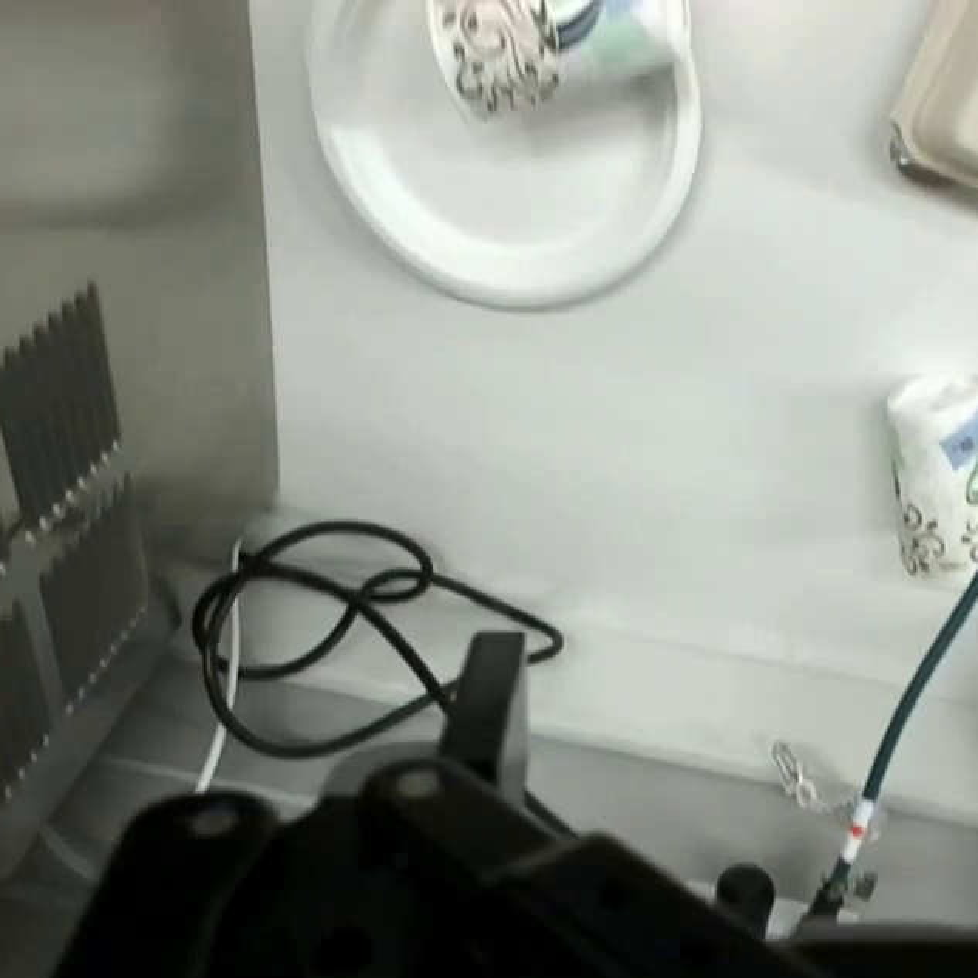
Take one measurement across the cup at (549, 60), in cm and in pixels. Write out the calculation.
True span ≈ 13.4 cm
Edges: (436, 60), (682, 60)
Span in pixels = 682 - 436 = 246 px
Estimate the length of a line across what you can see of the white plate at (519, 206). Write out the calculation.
True span ≈ 21.6 cm
Edges: (317, 122), (683, 204)
Span in pixels = sqrt((683 - 317)^2 + (204 - 122)^2) = 375 px
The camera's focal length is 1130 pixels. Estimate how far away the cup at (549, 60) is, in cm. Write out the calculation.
Depth = focal length * true span / span in pixels = 1130 * 13.4 / 246 = 61.6 cm
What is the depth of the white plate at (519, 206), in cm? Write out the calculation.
Depth = focal length * true span / span in pixels = 1130 * 21.6 / 375 = 65.1 cm
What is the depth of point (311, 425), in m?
0.808
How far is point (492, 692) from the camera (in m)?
0.137
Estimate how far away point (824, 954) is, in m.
0.093
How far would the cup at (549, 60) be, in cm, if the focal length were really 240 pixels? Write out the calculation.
Depth = focal length * true span / span in pixels = 240 * 13.4 / 246 = 13.1 cm
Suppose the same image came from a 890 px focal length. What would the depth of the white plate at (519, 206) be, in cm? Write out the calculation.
Depth = focal length * true span / span in pixels = 890 * 21.6 / 375 = 51.3 cm
